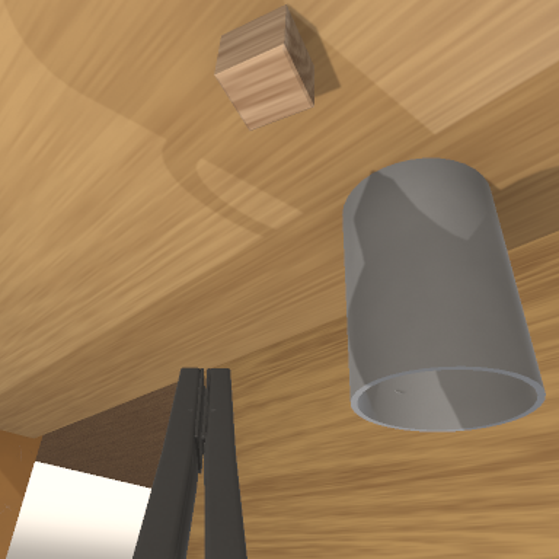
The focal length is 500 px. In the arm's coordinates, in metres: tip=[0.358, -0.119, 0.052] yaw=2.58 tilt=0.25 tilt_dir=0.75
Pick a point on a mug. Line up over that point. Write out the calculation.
Mug: pixel (434, 303)
Where the gripper would land: (240, 115)
Gap right in the image ≈ 0.086 m
Gap up in the image ≈ -0.044 m
Image right, in the arm's axes = (cos(yaw), sin(yaw)) = (cos(2.58), sin(2.58)) = (-0.846, 0.533)
Image up, in the arm's axes = (-sin(yaw), cos(yaw)) = (-0.533, -0.846)
Move = gap right × image right + gap up × image up = 0.086 × (-0.846, 0.533) + (-0.044) × (-0.533, -0.846) = (-0.049, 0.083) m
Target = tip + move = (0.358, -0.119) + (-0.049, 0.083) = (0.309, -0.036) m
Length of the move = √((-0.049)² + 0.083²) = 0.096 m
Already lined up (within 0.02 m)? 0.096 ≥ 0.02, so no
